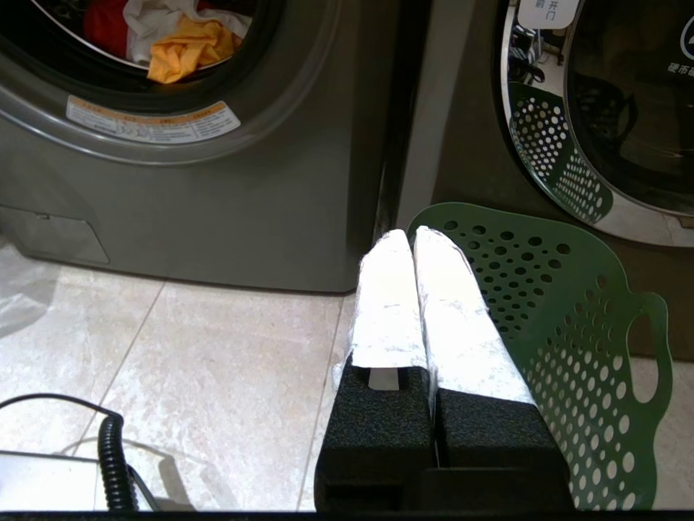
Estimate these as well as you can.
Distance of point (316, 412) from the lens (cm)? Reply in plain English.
From the lens, point (316, 412) is about 73.8 cm away.
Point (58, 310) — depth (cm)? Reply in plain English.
The camera is separated from point (58, 310) by 83.8 cm.
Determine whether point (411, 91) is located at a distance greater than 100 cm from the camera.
No
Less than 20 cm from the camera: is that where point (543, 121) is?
No
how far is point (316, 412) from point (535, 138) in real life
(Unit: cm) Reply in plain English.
The actual distance between point (535, 138) and point (316, 412) is close to 50.6 cm.
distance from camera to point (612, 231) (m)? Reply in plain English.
Relative to the camera, point (612, 231) sits at a depth of 0.591 m.
